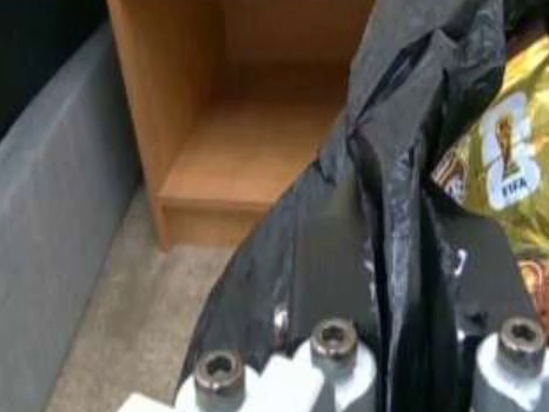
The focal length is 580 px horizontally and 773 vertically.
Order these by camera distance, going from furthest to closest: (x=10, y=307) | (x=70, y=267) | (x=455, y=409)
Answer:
(x=70, y=267), (x=10, y=307), (x=455, y=409)

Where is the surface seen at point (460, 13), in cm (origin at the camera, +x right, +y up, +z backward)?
(4.6, 3.6, -13.8)

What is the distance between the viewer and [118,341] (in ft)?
2.24

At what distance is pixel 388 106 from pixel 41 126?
0.59 meters

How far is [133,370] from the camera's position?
651 millimetres

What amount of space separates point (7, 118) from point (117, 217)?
0.20 m

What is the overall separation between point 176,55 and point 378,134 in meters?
0.68

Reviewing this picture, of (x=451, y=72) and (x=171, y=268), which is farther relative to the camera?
(x=171, y=268)

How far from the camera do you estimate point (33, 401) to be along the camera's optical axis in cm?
60.6

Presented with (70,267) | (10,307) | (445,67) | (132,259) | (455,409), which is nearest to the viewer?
(455,409)

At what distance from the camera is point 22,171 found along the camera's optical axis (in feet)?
1.98

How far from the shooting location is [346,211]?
12.0 centimetres

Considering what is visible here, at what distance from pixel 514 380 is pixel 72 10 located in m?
0.74

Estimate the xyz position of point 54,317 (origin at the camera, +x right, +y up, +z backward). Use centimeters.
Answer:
(-23.5, -9.0, -64.8)

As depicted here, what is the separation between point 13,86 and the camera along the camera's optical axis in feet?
2.10

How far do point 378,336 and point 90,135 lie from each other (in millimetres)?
683

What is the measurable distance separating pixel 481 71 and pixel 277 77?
79.6 centimetres

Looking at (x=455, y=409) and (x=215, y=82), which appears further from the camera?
(x=215, y=82)

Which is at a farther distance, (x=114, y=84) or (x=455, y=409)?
(x=114, y=84)

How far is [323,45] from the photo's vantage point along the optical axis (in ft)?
3.07

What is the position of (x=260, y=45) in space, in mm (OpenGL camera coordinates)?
(-20, 200, -961)

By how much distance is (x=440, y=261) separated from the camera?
10.8 centimetres

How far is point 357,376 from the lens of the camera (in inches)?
3.62
